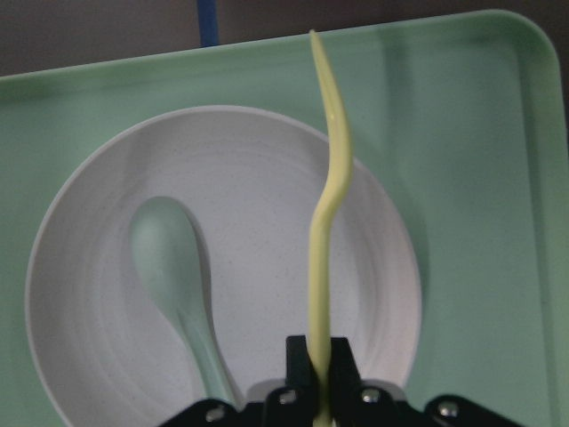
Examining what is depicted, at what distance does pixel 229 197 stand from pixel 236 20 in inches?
3.81

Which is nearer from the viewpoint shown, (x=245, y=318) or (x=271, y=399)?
(x=271, y=399)

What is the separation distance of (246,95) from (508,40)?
0.144 metres

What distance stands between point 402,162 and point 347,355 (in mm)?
122

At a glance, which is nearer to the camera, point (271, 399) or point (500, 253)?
point (271, 399)

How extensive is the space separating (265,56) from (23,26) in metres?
0.136

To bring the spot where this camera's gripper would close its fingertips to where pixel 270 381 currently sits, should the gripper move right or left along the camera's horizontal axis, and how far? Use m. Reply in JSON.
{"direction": "left", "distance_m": 0.020}

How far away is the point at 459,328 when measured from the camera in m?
0.228

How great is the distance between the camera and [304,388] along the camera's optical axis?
12.1cm

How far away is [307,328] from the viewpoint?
226 millimetres

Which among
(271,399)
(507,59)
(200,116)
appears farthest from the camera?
(507,59)

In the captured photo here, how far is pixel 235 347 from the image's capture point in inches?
8.91

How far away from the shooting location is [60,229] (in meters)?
0.207

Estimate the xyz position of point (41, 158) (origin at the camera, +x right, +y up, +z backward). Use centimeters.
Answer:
(-13.7, 3.1, -23.0)

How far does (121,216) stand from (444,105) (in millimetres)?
185

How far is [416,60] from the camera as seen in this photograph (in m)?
0.223

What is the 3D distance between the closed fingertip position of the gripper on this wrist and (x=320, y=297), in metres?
0.029

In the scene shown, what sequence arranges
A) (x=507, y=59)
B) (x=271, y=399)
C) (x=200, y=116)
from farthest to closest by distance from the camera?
(x=507, y=59)
(x=200, y=116)
(x=271, y=399)

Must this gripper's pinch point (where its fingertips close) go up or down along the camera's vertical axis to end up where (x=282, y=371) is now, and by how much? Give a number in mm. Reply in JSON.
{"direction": "down", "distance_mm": 28}

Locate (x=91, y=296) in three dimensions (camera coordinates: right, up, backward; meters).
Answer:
(-0.107, -0.045, -0.226)

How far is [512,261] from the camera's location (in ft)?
0.740

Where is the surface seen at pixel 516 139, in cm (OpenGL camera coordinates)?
(12.6, 4.1, -22.3)

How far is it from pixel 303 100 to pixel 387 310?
0.121 metres

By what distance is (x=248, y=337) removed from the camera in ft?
0.740

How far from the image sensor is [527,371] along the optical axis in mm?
227

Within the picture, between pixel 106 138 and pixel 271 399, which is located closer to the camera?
pixel 271 399

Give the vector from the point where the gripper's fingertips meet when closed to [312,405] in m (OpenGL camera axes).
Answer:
(-0.004, 0.001, 0.038)
